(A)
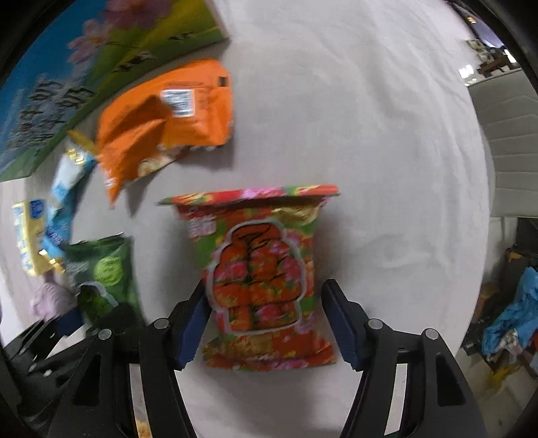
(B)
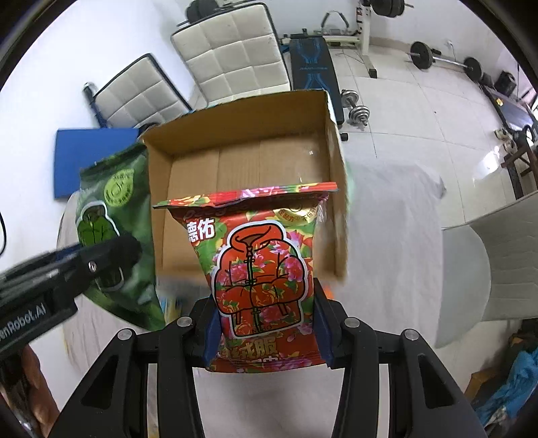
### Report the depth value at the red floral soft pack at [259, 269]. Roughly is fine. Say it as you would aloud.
Eight centimetres.

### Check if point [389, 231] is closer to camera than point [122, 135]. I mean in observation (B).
Yes.

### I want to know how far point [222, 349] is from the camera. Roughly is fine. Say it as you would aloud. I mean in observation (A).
Nine centimetres.

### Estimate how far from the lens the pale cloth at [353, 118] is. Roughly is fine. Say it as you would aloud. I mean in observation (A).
Ten centimetres.

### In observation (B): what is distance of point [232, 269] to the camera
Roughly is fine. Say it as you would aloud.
Eight centimetres.

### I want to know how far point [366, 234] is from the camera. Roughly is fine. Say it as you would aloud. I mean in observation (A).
Eleven centimetres.

